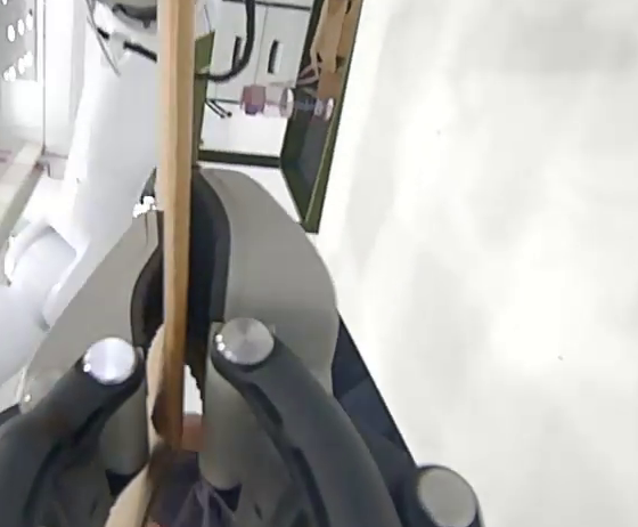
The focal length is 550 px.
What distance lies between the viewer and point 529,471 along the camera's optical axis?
0.37 m

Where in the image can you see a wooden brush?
(172,29)

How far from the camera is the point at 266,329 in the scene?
90 millimetres

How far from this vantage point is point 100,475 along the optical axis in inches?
3.22

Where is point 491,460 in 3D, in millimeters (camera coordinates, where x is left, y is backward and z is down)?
(-111, -401, 129)

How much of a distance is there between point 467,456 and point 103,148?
36.7 centimetres

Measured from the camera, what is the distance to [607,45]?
0.30m

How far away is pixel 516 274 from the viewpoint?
1.235 feet

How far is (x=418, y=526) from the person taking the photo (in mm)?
75

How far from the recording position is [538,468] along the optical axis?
36.1 centimetres

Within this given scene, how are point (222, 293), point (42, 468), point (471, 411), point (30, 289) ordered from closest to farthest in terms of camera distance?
point (42, 468) → point (222, 293) → point (471, 411) → point (30, 289)

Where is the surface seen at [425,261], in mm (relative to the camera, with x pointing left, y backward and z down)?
(-85, -486, -4)

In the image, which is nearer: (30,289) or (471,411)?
(471,411)

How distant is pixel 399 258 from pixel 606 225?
0.769 ft

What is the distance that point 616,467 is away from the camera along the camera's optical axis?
30.6cm

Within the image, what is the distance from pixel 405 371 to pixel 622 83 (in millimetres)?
300

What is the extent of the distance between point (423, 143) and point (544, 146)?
0.481ft

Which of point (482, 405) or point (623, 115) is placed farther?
point (482, 405)
